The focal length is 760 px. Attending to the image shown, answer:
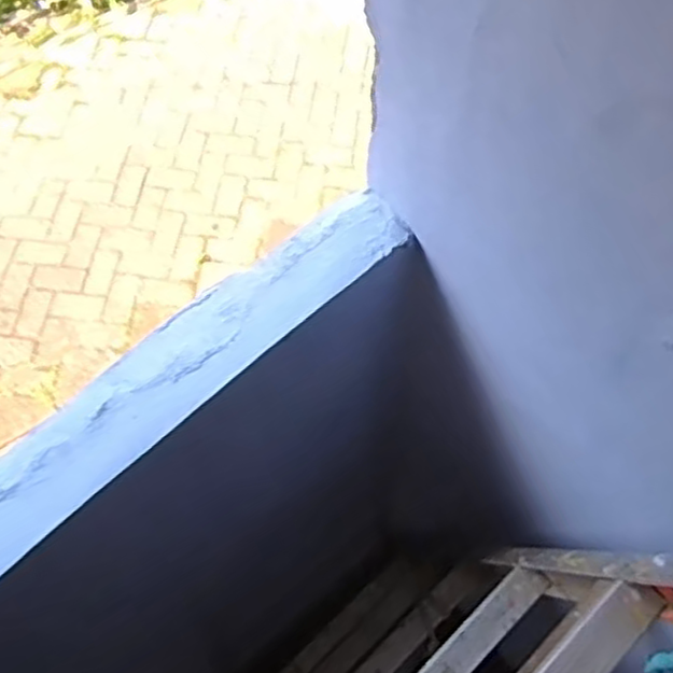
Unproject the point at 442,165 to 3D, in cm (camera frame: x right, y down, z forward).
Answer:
(11.8, -19.2, 84.1)

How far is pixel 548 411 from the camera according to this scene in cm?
102.4

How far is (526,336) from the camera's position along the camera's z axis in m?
0.943

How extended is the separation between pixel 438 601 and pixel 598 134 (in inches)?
42.29

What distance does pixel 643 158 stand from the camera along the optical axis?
1.951 feet

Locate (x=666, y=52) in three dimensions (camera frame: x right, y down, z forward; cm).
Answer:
(22.9, -19.8, 51.5)

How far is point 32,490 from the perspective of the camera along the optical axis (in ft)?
3.121

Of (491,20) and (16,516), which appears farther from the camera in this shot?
(16,516)

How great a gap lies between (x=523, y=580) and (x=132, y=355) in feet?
2.085

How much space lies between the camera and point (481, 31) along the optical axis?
0.649 m

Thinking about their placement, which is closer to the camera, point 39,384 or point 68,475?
point 68,475

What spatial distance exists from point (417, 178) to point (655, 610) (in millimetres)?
531

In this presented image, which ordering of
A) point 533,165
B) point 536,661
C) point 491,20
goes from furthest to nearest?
point 536,661, point 533,165, point 491,20

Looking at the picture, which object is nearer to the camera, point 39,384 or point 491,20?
point 491,20

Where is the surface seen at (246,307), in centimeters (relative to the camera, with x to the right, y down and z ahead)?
(-11.7, -3.9, 99.1)

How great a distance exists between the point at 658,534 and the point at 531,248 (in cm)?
43.0

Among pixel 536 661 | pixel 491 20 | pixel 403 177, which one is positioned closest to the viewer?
pixel 491 20

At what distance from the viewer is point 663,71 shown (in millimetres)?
526

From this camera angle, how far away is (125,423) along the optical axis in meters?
0.964

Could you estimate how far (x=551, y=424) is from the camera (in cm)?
103.4

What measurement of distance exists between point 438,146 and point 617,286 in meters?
0.243

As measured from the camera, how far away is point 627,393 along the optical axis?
0.851 m

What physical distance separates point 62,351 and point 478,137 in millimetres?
2350
